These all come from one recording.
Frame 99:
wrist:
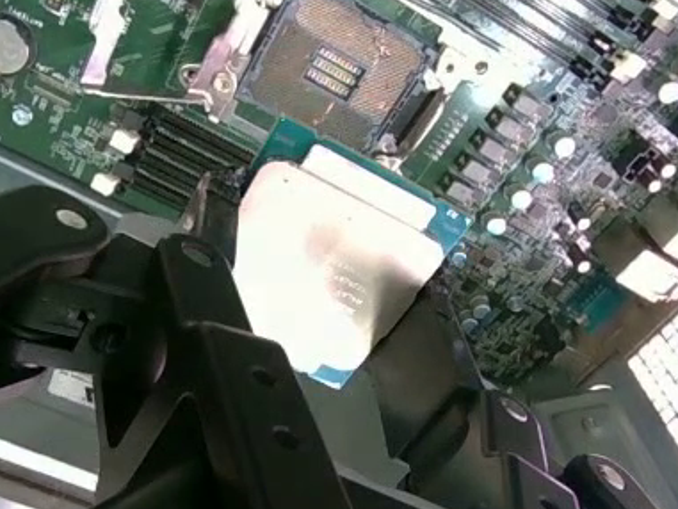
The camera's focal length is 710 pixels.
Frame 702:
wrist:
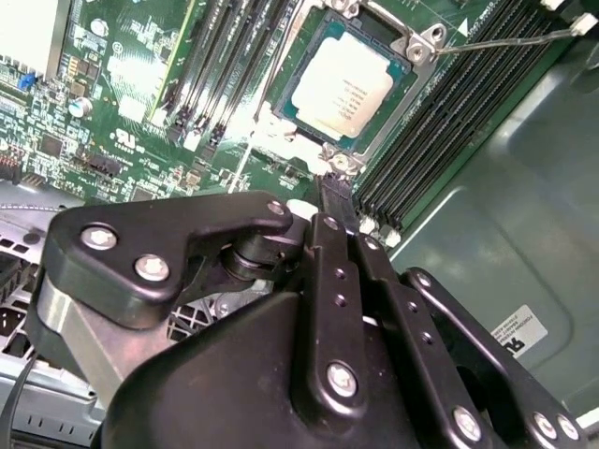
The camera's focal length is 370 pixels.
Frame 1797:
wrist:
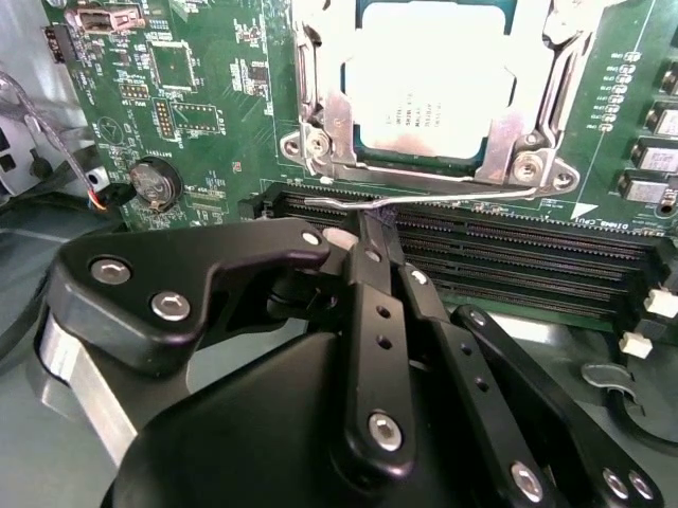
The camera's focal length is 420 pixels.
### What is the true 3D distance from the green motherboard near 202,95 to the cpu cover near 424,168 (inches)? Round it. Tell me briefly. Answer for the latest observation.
Approximately 3 inches.

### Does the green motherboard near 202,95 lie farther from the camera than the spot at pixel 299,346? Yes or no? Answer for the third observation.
yes

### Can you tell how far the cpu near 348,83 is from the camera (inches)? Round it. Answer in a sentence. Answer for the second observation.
I'd estimate 8 inches.

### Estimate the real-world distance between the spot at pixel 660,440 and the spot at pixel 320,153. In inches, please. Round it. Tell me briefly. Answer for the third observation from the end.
Estimated: 8 inches.

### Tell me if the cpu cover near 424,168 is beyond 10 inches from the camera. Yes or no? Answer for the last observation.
no

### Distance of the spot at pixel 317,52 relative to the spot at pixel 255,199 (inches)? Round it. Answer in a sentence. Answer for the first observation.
It's about 6 inches.

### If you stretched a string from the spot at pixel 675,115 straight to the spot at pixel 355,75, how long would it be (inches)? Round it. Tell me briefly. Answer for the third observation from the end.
5 inches

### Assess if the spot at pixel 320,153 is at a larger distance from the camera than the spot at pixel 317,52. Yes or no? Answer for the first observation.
no

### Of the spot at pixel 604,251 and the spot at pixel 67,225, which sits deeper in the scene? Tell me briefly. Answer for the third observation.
The spot at pixel 67,225, by depth.

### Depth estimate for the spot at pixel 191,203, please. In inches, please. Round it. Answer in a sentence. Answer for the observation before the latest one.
It's 4 inches away.

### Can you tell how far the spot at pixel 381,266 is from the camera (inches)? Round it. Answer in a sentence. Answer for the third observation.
It's about 5 inches away.

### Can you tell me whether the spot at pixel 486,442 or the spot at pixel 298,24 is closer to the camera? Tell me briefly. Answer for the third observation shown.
the spot at pixel 486,442

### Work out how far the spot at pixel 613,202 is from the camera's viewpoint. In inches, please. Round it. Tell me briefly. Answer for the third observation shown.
Somewhere near 5 inches.

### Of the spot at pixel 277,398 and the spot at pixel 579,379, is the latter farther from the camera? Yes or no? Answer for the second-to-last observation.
yes

